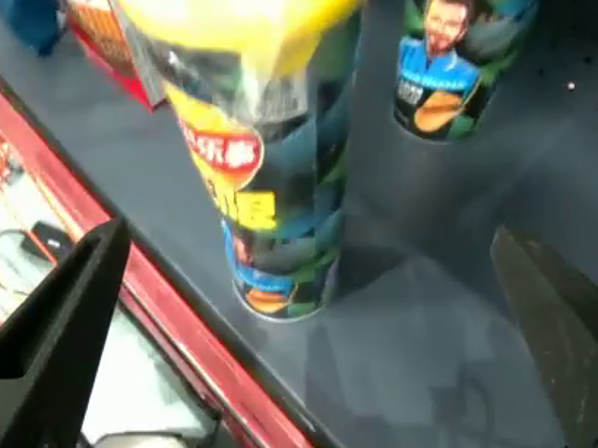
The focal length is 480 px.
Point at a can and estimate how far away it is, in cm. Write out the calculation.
Location: (468, 22)
Opposite edges: (400, 54), (507, 66)
Span in pixels = √((507 − 400)² + (66 − 54)²) = 108 px
Actual span ≈ 6.6 cm
Distance from the camera = focal length × actual span ÷ span in pixels = 480 × 6.6 ÷ 108 = 29.3 cm
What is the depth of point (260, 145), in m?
0.153
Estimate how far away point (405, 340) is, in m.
0.290
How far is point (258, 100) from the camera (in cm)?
13.7
